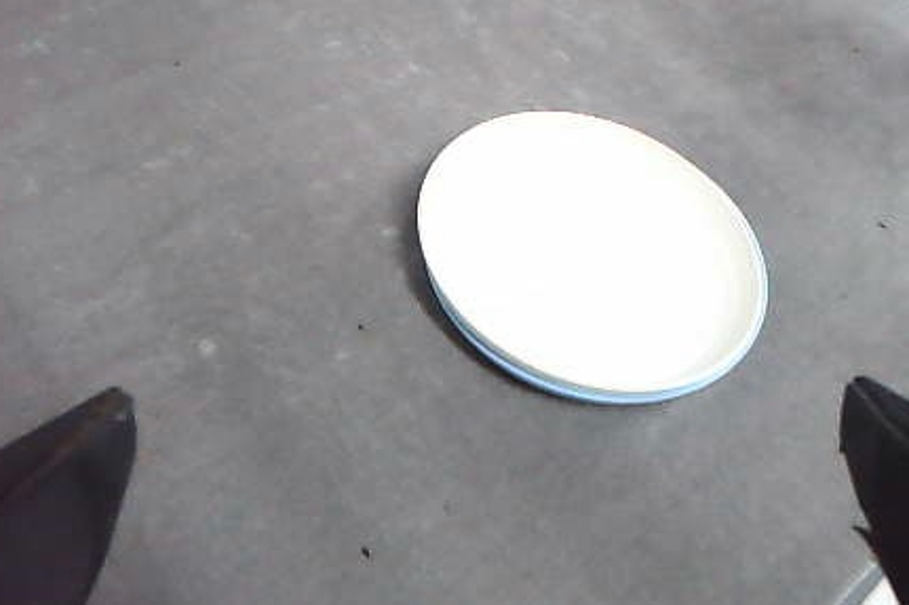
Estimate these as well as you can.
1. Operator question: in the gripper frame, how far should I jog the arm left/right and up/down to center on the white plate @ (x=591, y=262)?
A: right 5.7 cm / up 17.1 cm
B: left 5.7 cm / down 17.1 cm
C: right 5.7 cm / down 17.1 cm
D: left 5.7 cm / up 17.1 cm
C
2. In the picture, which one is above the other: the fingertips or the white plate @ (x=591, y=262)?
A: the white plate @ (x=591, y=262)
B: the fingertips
A
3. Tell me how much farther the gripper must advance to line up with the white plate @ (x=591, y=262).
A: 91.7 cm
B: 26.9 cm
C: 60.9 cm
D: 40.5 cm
D
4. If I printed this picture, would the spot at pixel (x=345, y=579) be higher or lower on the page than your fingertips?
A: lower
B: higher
A
